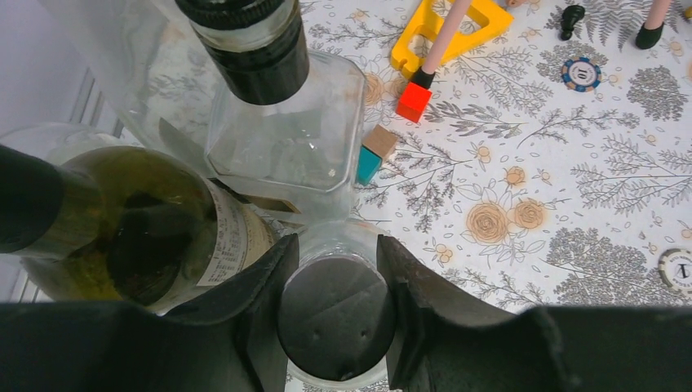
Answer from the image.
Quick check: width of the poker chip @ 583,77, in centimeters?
~4.0 centimeters
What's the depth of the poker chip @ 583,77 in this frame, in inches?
~14.2 inches
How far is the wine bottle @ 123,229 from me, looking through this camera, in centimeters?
~12.4 centimeters
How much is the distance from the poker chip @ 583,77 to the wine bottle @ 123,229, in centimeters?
~42.6 centimeters
